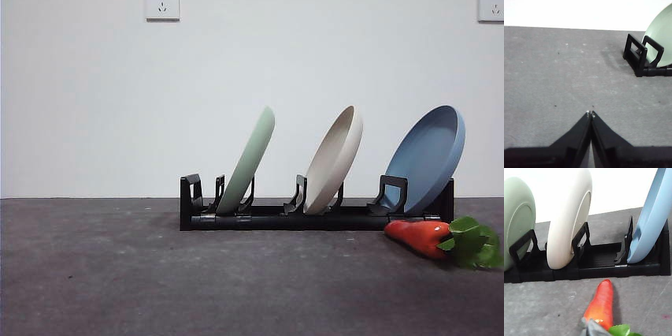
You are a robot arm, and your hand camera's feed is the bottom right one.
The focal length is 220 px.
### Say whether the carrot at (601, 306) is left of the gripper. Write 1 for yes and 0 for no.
0

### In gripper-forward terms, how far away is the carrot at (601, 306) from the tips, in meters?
About 0.147 meters.

